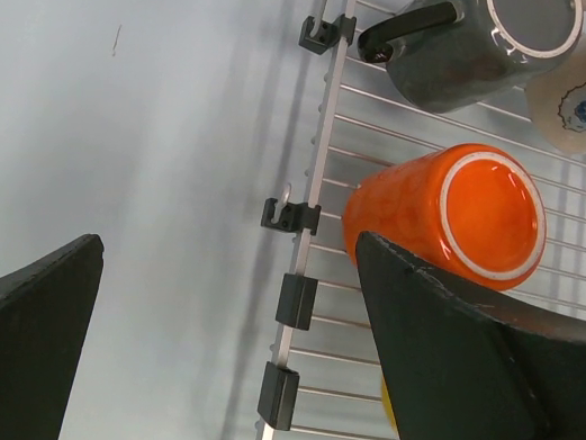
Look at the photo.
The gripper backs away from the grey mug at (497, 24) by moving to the left.
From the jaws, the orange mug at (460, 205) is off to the right as seen in the photo.
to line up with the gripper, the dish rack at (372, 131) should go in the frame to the left.
